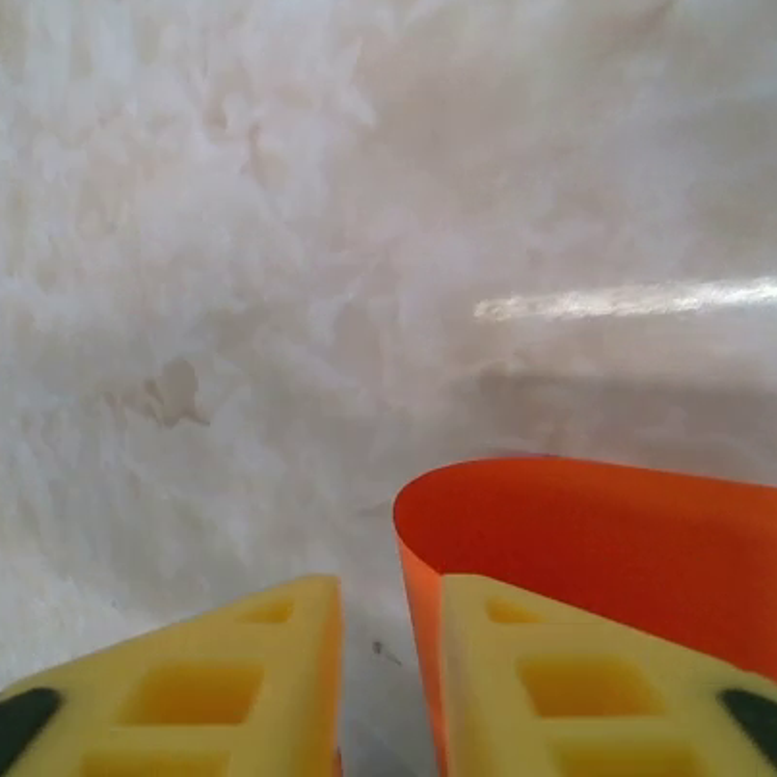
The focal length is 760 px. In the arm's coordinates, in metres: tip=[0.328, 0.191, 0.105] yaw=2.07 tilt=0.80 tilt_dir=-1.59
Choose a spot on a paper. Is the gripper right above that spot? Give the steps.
Paper: pixel (619, 536)
Where the gripper would land: (684, 452)
Offset right in the image ≈ -0.012 m
Offset up in the image ≈ -0.021 m
Image right, in the arm's axes = (cos(yaw), sin(yaw)) = (cos(2.07), sin(2.07)) = (-0.479, 0.878)
Image up, in the arm's axes = (-sin(yaw), cos(yaw)) = (-0.878, -0.479)
Move = offset right × image right + offset up × image up = -0.012 × (-0.479, 0.878) + (-0.021) × (-0.878, -0.479) = (0.024, 0.000) m
Goal = tip + move = (0.328, 0.191) + (0.024, 0.000) = (0.352, 0.191) m
Length of the move = √(0.024² + 0.000²) = 0.024 m
Lined up (within 0.02 m)? 0.024 ≥ 0.02, so no
